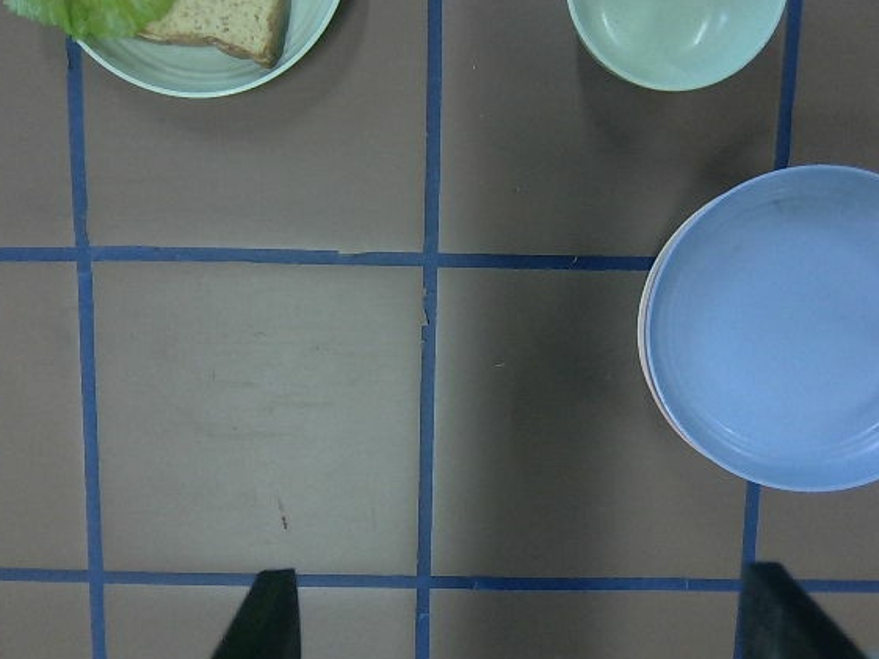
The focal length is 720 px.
What is the blue plate at pixel 796,312's position relative to the fingertips, in the tool frame (centimeters)? Roughly is fine. Just the number. Positive means left and down and forward.
(-23, -3, 36)
